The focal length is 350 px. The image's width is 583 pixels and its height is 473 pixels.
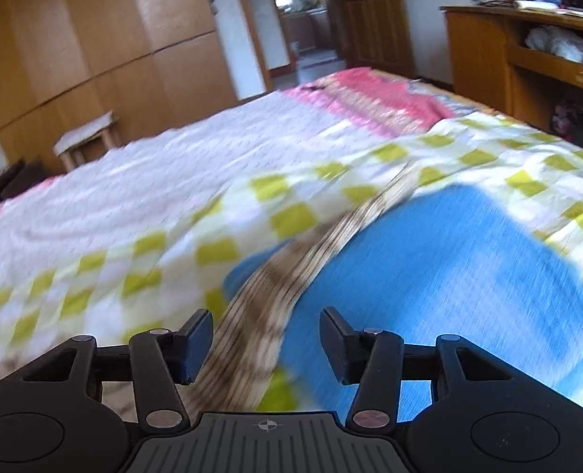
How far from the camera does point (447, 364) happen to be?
0.241ft

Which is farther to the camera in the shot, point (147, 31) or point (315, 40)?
point (315, 40)

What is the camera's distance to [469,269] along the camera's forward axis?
17.7 cm

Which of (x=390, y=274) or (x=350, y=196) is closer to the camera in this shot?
(x=390, y=274)

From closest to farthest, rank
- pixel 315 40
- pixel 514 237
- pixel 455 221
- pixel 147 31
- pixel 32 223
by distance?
1. pixel 514 237
2. pixel 455 221
3. pixel 32 223
4. pixel 147 31
5. pixel 315 40

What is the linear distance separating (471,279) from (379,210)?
0.09m

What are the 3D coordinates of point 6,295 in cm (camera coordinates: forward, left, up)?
(48.7, 51.9, -11.2)

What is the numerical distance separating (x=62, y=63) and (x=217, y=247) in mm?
2054

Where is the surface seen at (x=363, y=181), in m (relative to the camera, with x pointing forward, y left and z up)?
(0.510, -0.106, 0.080)

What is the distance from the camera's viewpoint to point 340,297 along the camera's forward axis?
0.19 meters

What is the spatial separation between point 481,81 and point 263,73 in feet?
5.99

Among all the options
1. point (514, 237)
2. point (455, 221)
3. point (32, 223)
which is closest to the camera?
point (514, 237)

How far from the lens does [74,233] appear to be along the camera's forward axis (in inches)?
24.80

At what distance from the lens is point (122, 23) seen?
1.64 meters

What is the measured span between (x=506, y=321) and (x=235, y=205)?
1.378 ft

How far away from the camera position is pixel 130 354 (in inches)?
3.10

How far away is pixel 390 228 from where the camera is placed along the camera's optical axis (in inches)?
8.65

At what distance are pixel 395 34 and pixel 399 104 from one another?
67.04 inches

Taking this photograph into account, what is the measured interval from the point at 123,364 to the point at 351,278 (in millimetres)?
141

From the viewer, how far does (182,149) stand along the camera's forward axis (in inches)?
33.59

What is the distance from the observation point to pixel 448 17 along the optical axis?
3.655 feet

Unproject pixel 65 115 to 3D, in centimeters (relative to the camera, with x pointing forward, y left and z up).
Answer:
(179.6, 141.5, 76.7)
